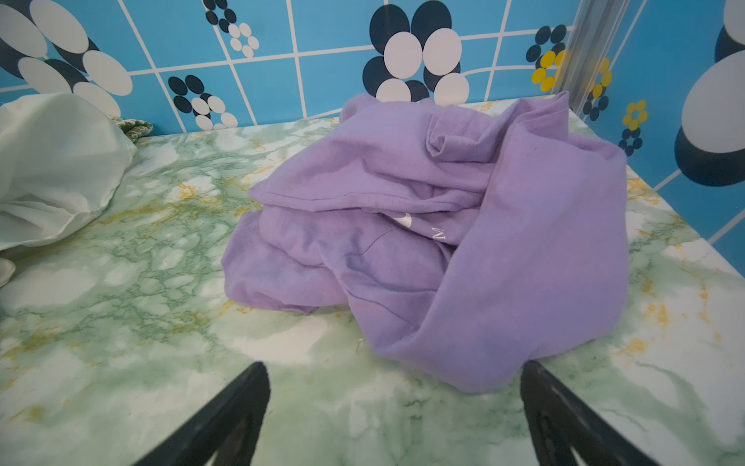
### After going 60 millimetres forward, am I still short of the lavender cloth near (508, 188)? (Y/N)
Y

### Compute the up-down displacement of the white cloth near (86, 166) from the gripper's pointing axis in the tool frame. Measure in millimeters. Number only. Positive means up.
14

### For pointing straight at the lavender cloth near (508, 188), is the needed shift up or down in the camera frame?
up

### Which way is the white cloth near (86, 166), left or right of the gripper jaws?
left

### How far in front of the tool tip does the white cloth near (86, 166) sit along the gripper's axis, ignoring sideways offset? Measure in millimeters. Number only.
222

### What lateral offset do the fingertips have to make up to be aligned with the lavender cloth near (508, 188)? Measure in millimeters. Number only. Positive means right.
77

